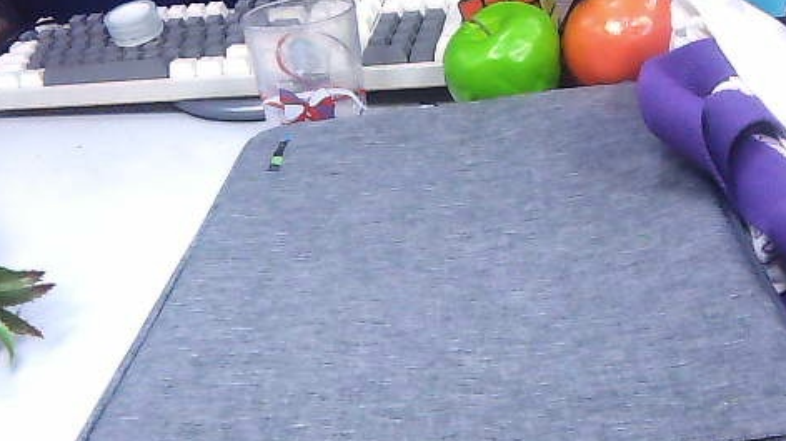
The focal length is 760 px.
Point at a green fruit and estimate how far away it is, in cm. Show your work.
Pixel: (503, 50)
Edge pixels: (443, 57), (559, 41)
Apparent size = √((559 - 443)² + (57 - 41)²) = 117 px
Actual size ≈ 8.0 cm
Depth = focal length · actual size / apparent size = 760 · 8.0 / 117 = 52.0 cm
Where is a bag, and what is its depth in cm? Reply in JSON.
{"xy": [475, 348], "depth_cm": 32.0}
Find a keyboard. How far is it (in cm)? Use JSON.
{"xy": [194, 50], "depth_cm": 65.8}
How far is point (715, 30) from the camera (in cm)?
44.6
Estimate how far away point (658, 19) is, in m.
0.487
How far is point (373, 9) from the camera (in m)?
0.658
